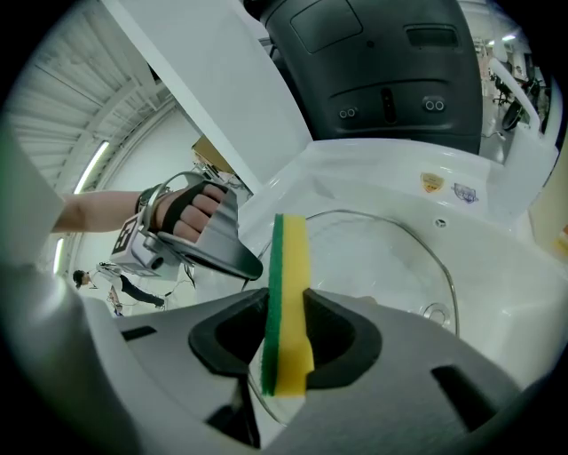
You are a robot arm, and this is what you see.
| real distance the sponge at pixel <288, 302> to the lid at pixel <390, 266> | 0.213 metres |
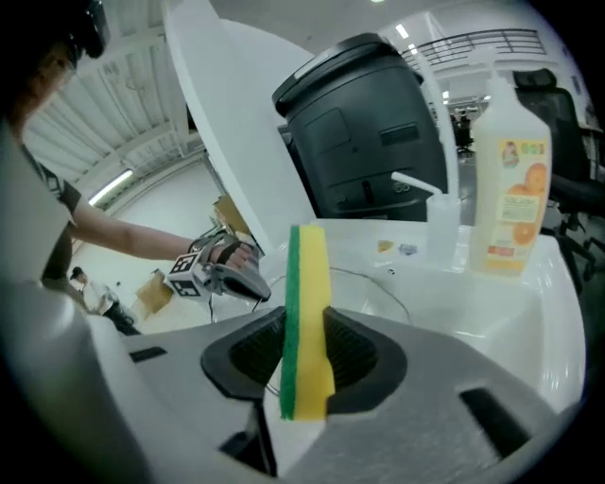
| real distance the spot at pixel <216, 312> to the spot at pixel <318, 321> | 0.357 metres |
